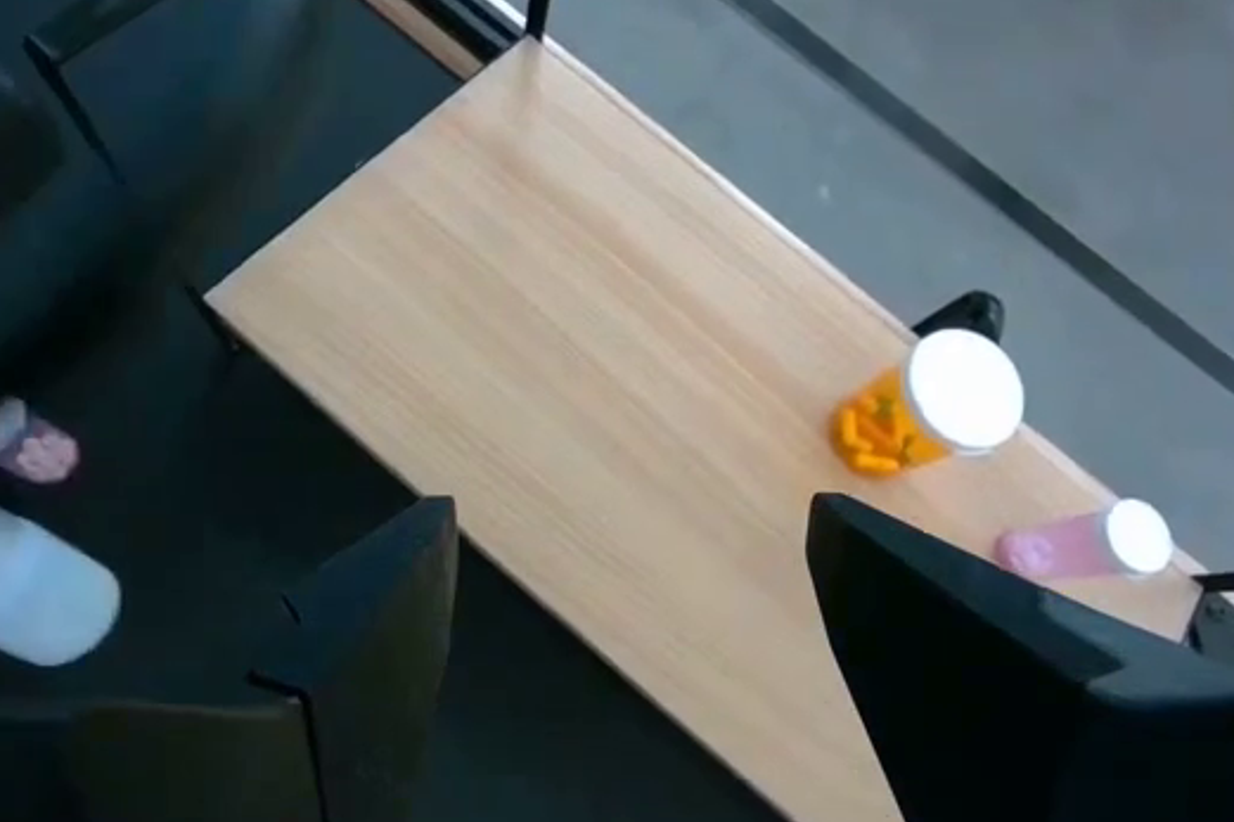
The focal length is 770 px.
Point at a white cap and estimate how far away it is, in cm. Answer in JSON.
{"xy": [965, 389], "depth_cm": 27.2}
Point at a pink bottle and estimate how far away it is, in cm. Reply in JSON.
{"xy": [1112, 541], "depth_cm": 27.6}
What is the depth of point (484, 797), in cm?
30.4
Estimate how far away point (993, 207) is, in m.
1.55
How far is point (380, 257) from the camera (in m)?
0.32
